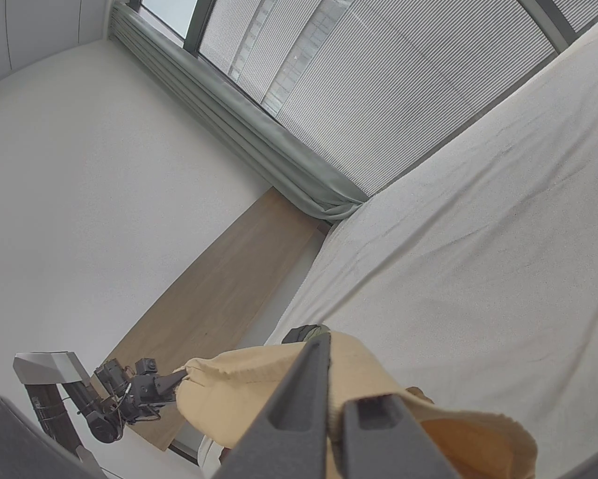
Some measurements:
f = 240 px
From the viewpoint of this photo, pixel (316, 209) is 56.9 in away.
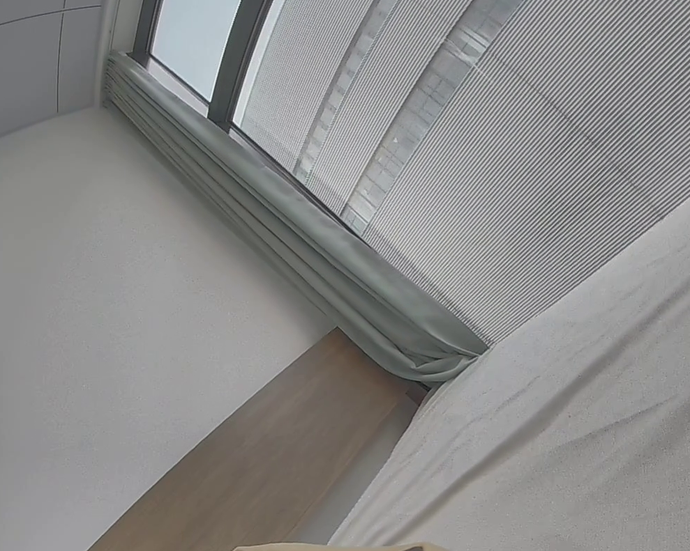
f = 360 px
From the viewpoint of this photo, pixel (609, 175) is 34.1 in away.
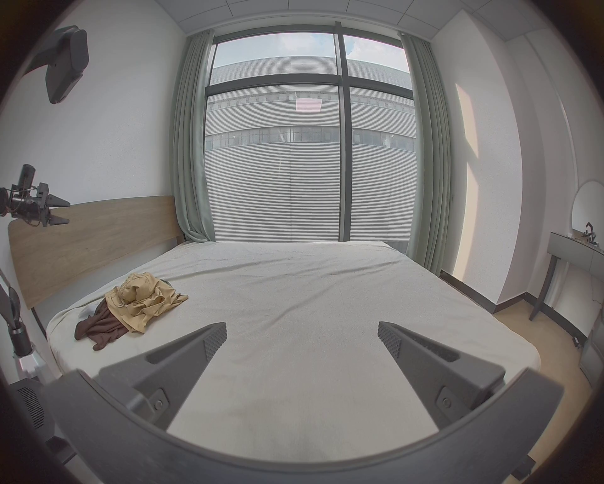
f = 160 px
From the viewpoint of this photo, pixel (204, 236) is 57.6 in away.
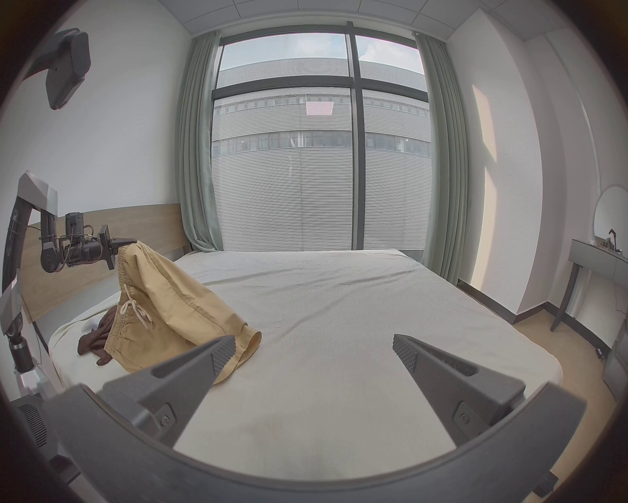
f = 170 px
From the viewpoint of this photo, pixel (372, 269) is 40.0 in away.
